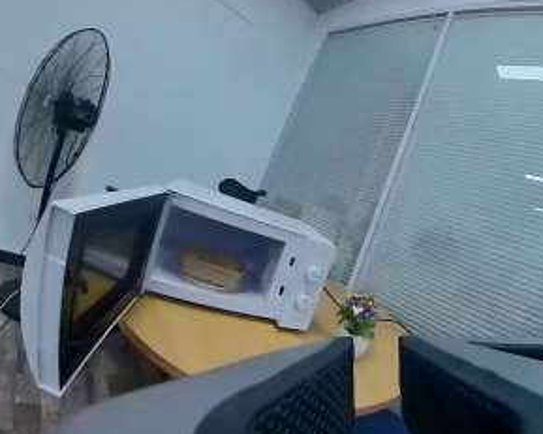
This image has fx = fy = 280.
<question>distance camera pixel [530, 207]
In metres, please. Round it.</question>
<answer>around 0.7 m</answer>
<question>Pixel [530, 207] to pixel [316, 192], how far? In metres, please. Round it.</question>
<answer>around 1.2 m</answer>
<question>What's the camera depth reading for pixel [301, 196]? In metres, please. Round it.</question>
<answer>around 1.8 m</answer>
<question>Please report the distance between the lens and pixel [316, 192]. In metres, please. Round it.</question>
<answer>around 1.7 m</answer>
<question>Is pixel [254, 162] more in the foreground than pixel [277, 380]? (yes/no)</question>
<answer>no</answer>
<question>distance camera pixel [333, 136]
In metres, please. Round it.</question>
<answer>around 1.7 m</answer>
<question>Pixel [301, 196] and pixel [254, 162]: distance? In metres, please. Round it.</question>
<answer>around 0.6 m</answer>
